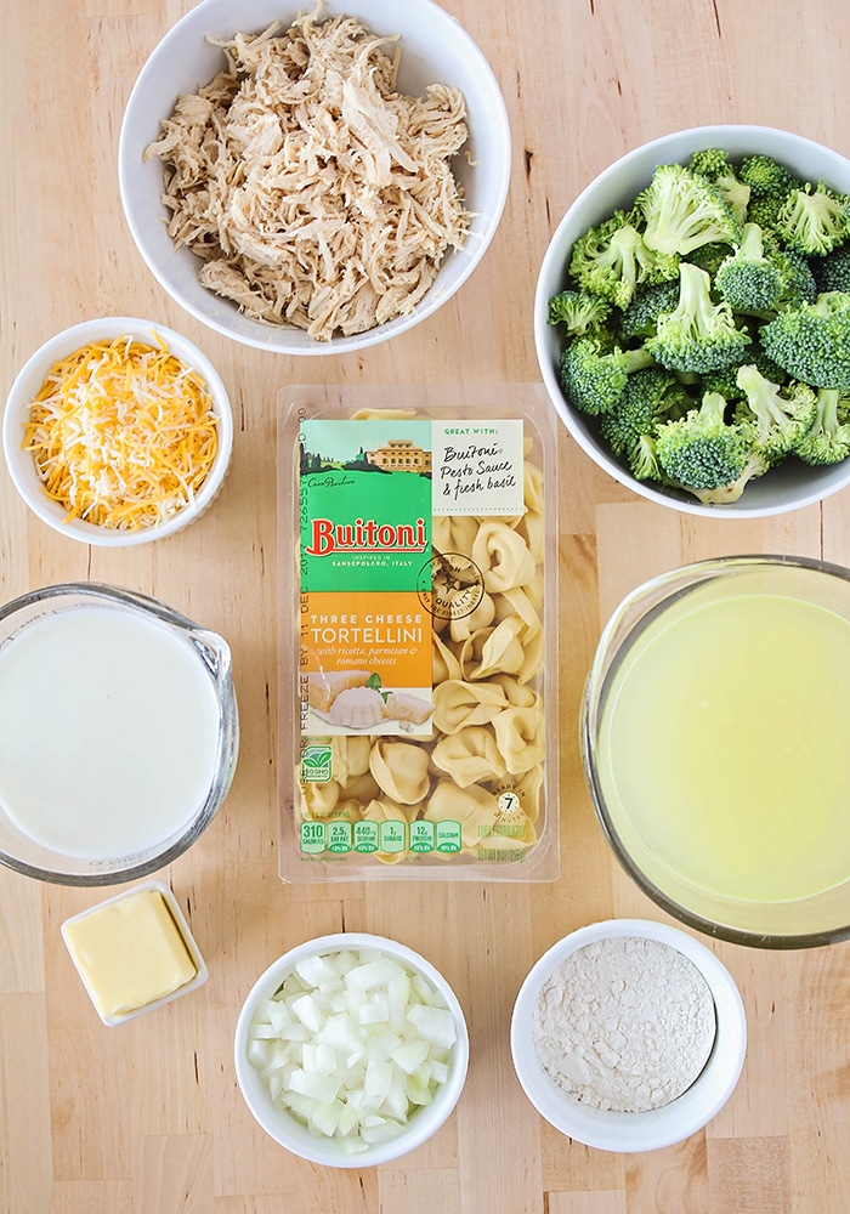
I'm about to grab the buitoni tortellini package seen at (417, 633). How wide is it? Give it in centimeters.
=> 11.2
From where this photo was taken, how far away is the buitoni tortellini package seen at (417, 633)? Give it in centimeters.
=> 65.4
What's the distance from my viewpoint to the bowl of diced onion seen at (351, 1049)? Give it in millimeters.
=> 639
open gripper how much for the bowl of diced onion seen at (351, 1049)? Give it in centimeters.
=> 9.5
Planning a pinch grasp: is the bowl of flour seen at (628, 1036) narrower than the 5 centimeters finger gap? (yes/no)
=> No.
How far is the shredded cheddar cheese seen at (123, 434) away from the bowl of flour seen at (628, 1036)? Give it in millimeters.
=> 319
